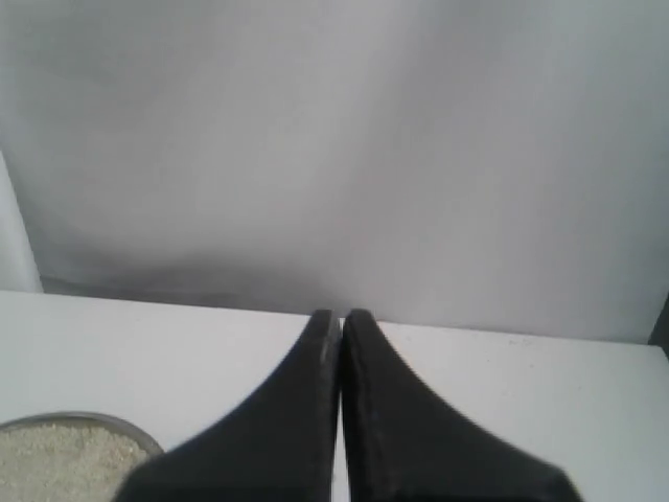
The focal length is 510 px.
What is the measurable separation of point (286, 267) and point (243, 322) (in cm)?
8.7

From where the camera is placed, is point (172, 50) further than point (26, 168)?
No

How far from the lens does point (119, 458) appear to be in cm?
42.1

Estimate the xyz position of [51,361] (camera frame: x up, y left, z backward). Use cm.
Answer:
(-14.1, 30.4, -56.0)

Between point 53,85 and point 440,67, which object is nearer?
point 440,67

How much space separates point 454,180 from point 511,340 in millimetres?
199

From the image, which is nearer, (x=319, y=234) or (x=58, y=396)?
(x=58, y=396)

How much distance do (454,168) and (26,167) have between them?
0.523 m

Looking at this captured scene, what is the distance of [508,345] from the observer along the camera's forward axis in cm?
58.1

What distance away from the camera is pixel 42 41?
57.2 cm

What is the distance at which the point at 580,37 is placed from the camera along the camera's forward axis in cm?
45.7

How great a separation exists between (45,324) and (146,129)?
0.853ft

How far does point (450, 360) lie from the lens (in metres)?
0.561

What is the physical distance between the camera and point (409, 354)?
1.869 feet

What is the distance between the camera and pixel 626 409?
50.1 cm

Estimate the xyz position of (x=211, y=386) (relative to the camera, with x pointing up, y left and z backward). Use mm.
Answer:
(-159, 125, -527)

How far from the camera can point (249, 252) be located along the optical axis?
0.652 metres

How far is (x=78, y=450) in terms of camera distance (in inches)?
16.83

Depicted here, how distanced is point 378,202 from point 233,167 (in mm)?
173

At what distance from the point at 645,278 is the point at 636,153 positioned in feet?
0.476

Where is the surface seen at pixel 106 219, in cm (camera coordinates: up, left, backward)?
(1.4, 29.5, -67.2)
